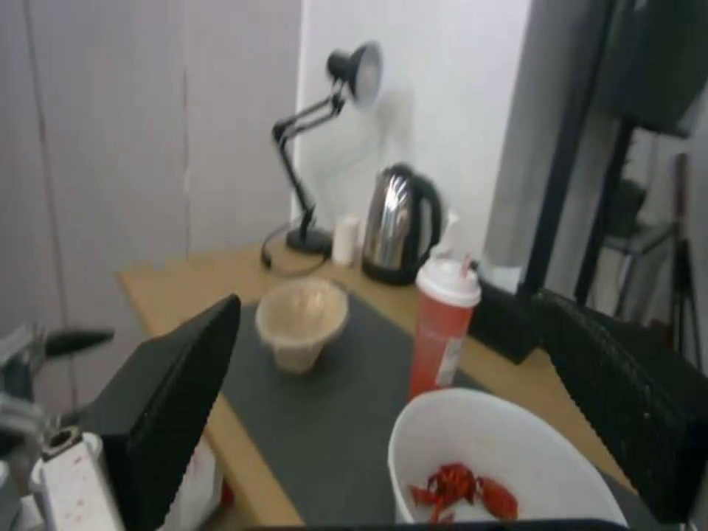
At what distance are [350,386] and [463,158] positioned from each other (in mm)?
559

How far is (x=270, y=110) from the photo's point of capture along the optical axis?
1395 mm

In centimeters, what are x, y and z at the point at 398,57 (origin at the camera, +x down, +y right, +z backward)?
(-46.0, 12.5, -104.3)

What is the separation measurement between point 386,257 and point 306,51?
758mm

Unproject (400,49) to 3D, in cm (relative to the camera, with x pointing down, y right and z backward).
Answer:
(-47.5, 13.0, -103.3)

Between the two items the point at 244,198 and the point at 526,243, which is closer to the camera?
the point at 526,243

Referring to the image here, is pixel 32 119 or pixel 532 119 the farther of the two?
pixel 32 119

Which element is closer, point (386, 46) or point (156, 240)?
point (386, 46)

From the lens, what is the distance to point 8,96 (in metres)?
1.028

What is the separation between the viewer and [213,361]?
0.102 metres

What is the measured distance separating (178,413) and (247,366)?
56.4cm

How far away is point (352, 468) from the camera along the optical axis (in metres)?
0.483

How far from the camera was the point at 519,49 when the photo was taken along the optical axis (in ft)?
2.608

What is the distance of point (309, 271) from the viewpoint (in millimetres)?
977

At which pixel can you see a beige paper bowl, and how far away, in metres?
(302, 320), 0.701 metres

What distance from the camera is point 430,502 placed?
437mm

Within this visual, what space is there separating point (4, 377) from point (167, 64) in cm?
111.1

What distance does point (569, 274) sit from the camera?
129.5cm
